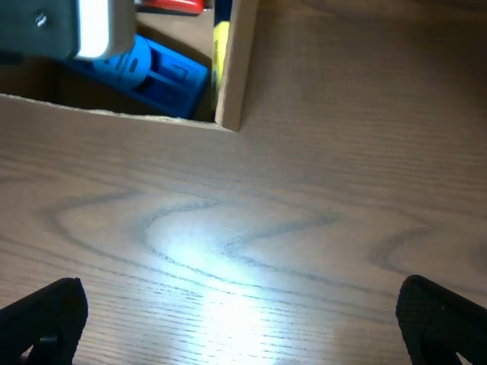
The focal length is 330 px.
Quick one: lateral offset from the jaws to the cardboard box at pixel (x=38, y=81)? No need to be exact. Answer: 19 cm left
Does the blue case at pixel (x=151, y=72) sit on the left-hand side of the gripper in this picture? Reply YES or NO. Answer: YES
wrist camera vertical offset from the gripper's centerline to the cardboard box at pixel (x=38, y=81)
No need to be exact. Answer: 3 cm up
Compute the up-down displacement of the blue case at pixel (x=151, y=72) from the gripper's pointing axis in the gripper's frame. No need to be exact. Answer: 4 cm up
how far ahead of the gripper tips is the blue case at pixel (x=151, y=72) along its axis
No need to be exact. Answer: About 23 cm
